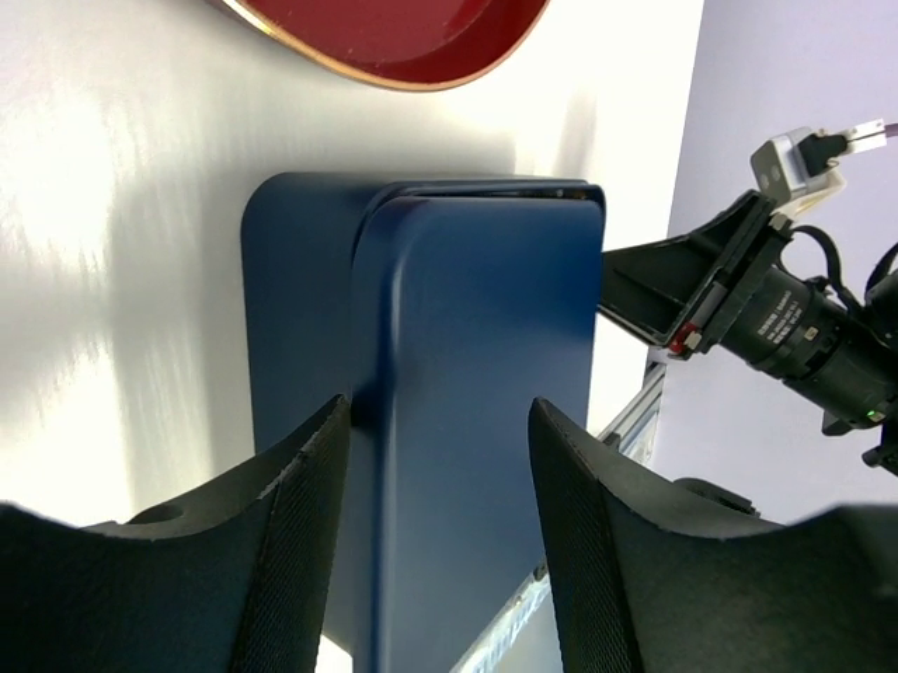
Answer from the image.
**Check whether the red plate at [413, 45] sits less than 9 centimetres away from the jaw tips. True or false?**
false

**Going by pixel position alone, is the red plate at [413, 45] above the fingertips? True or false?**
true

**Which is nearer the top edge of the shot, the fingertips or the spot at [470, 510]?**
the fingertips

